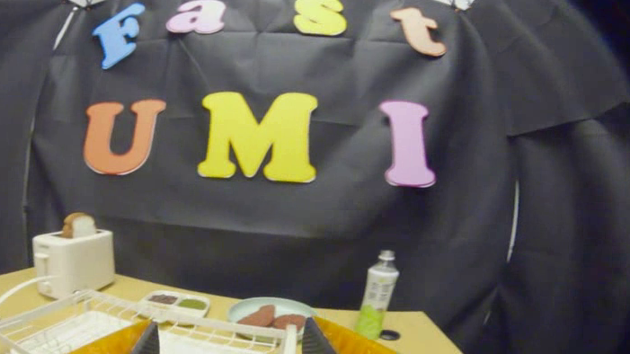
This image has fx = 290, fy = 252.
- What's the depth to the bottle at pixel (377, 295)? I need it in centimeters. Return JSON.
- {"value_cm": 51.7}
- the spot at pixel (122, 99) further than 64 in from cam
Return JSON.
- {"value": false}
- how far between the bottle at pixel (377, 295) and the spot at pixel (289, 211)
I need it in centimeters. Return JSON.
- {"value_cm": 41.2}
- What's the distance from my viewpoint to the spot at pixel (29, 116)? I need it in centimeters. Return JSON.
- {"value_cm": 72.1}
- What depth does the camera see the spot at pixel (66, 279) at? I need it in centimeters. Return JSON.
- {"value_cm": 41.4}
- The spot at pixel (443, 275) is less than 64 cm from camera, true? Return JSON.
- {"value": false}
